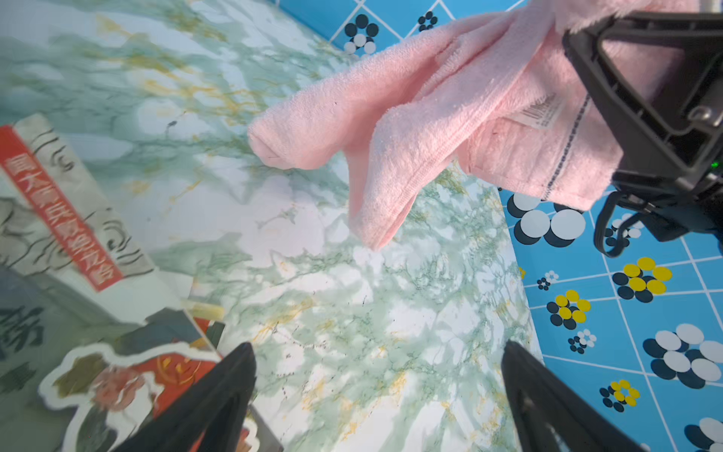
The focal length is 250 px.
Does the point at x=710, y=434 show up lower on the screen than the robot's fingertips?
yes
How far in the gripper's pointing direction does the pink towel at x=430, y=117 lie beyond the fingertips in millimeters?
108
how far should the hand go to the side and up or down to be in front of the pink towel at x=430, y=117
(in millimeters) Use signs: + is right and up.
[36, 66]
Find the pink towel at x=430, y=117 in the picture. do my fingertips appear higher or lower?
lower
